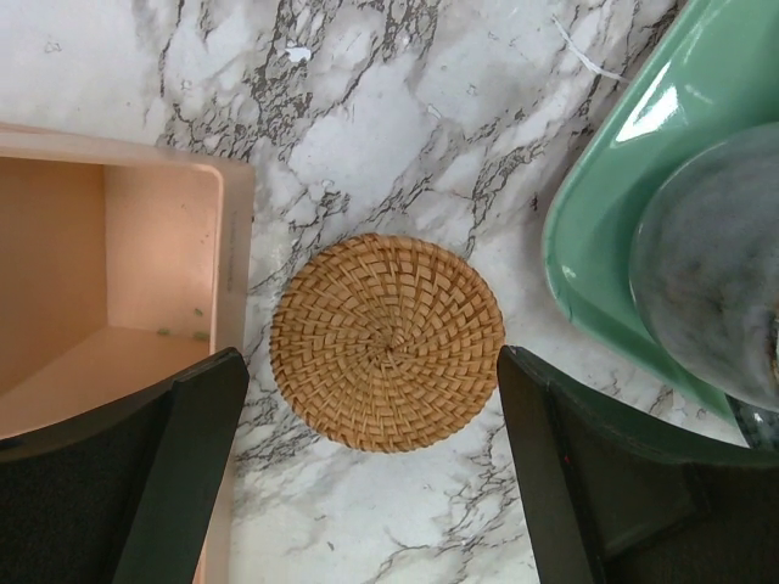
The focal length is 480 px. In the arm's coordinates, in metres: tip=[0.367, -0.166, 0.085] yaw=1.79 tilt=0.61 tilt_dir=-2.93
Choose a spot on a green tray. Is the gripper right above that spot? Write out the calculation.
Green tray: at (707, 85)
Going straight down, the gripper lands at: (375, 302)
Error right in the image ≈ 0.132 m
Error up in the image ≈ 0.088 m
Image right, in the arm's axes = (cos(yaw), sin(yaw)) = (cos(1.79), sin(1.79)) = (-0.217, 0.976)
Image up, in the arm's axes = (-sin(yaw), cos(yaw)) = (-0.976, -0.217)
Move = error right × image right + error up × image up = 0.132 × (-0.217, 0.976) + 0.088 × (-0.976, -0.217) = (-0.115, 0.110) m
Target = tip + move = (0.367, -0.166) + (-0.115, 0.110) = (0.252, -0.056) m
Length of the move = √((-0.115)² + 0.110²) = 0.159 m
Lined up (within 0.02 m)? 0.159 ≥ 0.02, so no
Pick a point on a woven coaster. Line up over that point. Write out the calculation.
Woven coaster: at (387, 333)
Going straight down, the gripper lands at: (375, 302)
Error right in the image ≈ 0.005 m
Error up in the image ≈ -0.014 m
Image right, in the arm's axes = (cos(yaw), sin(yaw)) = (cos(1.79), sin(1.79)) = (-0.217, 0.976)
Image up, in the arm's axes = (-sin(yaw), cos(yaw)) = (-0.976, -0.217)
Move = error right × image right + error up × image up = 0.005 × (-0.217, 0.976) + (-0.014) × (-0.976, -0.217) = (0.013, 0.008) m
Target = tip + move = (0.367, -0.166) + (0.013, 0.008) = (0.380, -0.158) m
Length of the move = √(0.013² + 0.008²) = 0.015 m
Already lined up (within 0.02 m)? 0.015 < 0.02, so yes
